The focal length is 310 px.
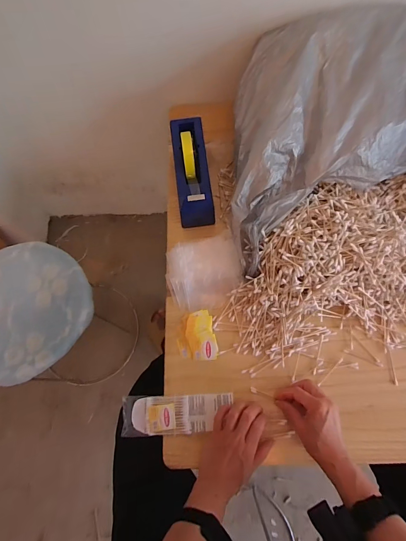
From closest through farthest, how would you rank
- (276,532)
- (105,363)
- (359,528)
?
(359,528) < (276,532) < (105,363)

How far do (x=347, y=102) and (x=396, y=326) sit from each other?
398mm

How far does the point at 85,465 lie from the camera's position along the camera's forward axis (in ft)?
3.181

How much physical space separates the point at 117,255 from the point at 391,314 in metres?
0.889

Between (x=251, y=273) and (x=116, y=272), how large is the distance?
0.697 metres

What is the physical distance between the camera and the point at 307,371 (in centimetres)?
54.2

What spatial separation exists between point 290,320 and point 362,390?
6.43 inches

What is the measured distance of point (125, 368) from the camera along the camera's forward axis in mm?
1037

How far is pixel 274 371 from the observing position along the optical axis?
54.8 cm

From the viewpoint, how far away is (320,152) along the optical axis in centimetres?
52.9

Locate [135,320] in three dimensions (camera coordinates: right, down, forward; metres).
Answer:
(-0.238, 0.177, 1.083)

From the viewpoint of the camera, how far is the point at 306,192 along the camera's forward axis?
0.543 metres

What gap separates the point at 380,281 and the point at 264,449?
338mm

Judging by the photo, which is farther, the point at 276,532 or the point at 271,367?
the point at 276,532

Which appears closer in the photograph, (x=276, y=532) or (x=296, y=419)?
(x=296, y=419)

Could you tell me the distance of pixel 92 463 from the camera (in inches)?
38.05

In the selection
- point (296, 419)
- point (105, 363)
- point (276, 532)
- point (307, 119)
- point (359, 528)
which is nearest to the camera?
point (359, 528)

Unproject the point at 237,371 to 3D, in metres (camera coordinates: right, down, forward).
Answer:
(0.061, 0.178, 0.542)

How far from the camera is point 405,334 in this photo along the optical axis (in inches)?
21.56

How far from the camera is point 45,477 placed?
3.167 feet

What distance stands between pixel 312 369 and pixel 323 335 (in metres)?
0.064

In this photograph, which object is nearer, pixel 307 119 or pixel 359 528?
pixel 359 528

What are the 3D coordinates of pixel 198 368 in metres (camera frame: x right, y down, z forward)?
(-0.007, 0.175, 0.551)
